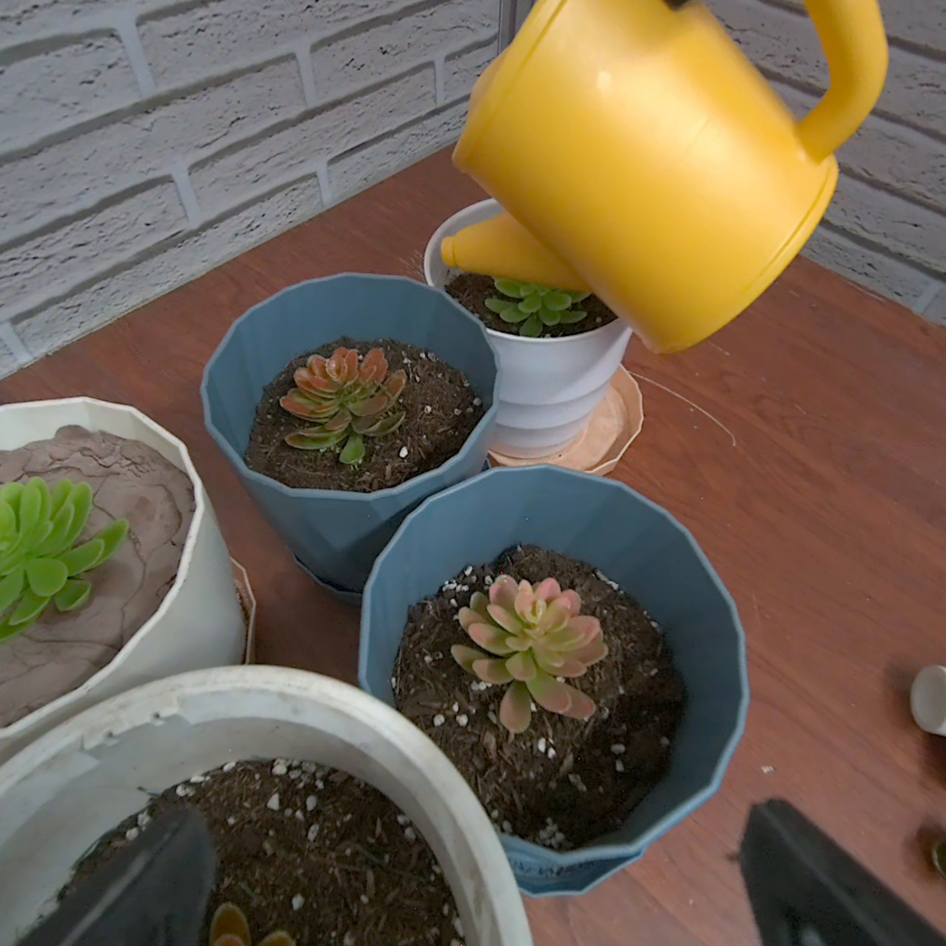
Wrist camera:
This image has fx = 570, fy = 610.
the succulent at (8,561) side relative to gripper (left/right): left
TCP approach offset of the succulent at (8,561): 11.4 centimeters
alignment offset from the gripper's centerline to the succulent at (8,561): 17.3 centimeters to the left / 2.3 centimeters down
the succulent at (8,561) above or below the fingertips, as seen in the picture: above
